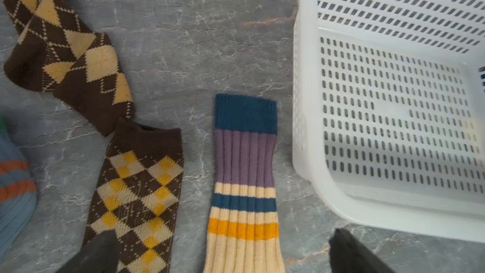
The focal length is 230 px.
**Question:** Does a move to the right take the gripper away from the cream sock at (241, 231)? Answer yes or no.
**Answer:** No

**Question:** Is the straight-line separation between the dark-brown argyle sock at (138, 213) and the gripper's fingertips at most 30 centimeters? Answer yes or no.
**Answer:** Yes

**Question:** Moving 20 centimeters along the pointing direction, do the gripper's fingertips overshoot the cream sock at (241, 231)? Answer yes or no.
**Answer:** Yes

